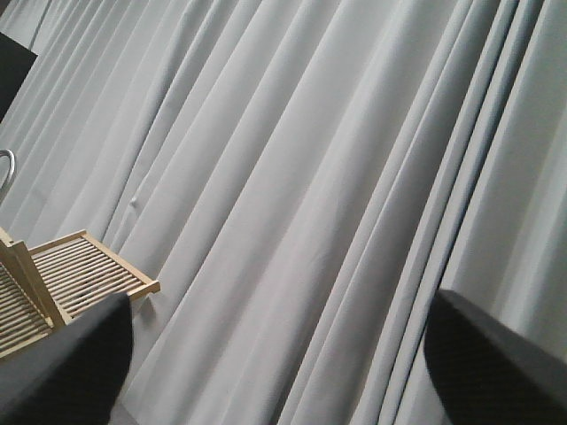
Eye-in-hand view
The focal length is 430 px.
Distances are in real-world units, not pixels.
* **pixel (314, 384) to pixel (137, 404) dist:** 449mm
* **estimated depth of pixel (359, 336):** 718mm
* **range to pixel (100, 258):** 1145mm
